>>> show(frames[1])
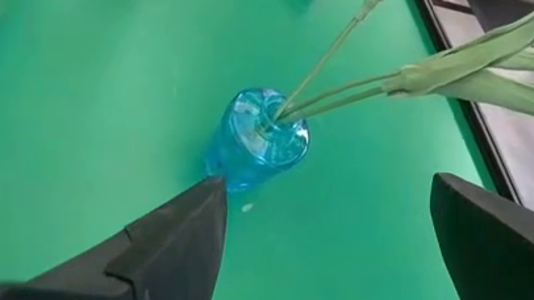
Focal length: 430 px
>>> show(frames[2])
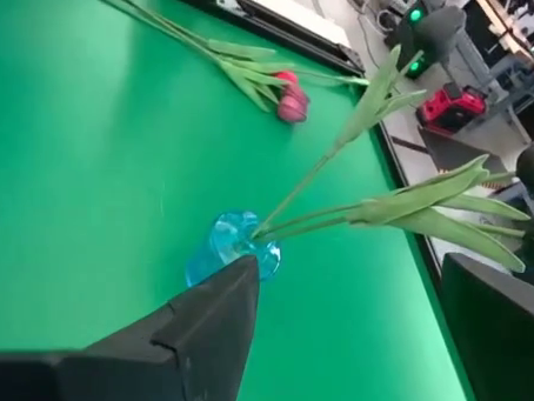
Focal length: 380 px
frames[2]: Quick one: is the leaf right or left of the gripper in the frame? Right.
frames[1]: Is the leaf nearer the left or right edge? Right.
